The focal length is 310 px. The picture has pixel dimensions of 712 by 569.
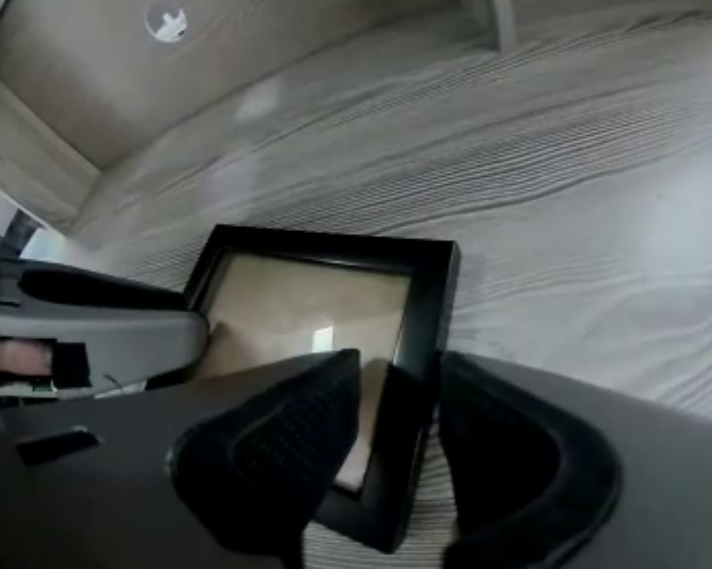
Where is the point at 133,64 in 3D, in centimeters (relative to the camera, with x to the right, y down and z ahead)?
(-28.2, -24.1, 27.3)

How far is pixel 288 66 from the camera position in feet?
0.924

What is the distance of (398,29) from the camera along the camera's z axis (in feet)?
0.724

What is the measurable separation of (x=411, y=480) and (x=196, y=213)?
23.1 cm

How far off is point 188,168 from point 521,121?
298 millimetres

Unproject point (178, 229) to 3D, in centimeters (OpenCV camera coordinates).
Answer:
(-14.7, -3.9, 23.9)

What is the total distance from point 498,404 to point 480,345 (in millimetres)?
39

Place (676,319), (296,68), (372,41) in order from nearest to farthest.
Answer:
1. (676,319)
2. (372,41)
3. (296,68)

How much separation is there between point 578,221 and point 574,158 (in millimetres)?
35

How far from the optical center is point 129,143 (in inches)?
15.38

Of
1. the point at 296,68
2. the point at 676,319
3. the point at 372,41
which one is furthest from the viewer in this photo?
the point at 296,68

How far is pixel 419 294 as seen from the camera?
0.394 feet

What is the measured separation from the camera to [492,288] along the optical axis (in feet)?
0.378

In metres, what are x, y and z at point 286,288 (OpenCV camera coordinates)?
(-0.032, 0.002, 0.147)

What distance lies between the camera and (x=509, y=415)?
70mm

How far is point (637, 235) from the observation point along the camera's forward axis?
9.1 cm

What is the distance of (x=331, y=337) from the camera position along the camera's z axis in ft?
0.441

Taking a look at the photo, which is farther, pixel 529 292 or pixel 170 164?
pixel 170 164

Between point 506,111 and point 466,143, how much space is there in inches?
1.30

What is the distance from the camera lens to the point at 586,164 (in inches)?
4.28

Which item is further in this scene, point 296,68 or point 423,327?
point 296,68

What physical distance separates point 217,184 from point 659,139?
29.9 centimetres

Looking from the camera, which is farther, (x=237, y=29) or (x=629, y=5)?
(x=237, y=29)
